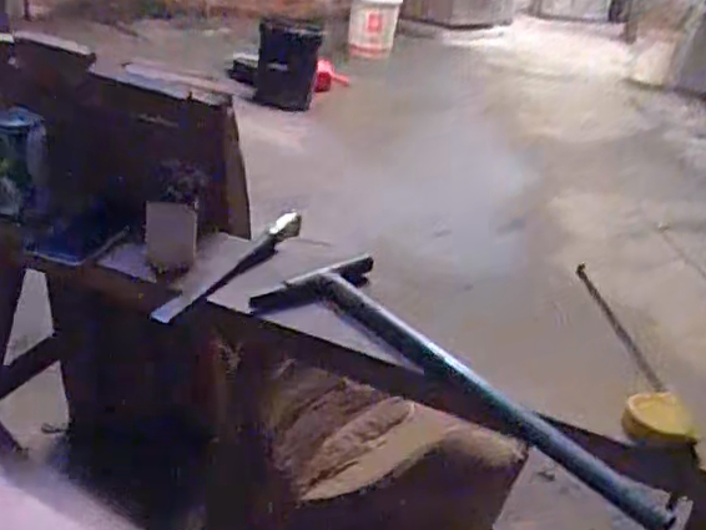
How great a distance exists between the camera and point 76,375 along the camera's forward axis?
2.460 ft

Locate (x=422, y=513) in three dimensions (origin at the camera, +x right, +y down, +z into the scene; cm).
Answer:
(7.8, 28.0, 82.4)

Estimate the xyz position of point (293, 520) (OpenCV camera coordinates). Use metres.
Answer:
(-0.066, 0.288, 0.811)

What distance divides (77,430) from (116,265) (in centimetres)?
18.5

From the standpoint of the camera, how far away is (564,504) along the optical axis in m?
1.236

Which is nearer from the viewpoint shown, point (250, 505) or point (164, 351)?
point (164, 351)

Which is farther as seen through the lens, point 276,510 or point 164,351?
point 276,510

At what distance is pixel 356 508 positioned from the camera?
2.656ft

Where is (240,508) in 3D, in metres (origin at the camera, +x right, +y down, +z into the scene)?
(-0.126, 0.272, 0.804)

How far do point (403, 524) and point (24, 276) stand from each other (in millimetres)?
507

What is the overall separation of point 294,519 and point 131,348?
0.267 m

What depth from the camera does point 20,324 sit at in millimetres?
805

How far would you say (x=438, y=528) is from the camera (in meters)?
0.837

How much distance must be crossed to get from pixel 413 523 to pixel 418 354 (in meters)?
0.250

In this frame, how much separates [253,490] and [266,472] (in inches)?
0.98

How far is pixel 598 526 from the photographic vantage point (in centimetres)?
116.8

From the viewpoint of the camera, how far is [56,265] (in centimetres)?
77.6

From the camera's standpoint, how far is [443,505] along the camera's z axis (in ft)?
2.700

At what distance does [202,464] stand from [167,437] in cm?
5.1

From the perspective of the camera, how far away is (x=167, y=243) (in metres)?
0.788
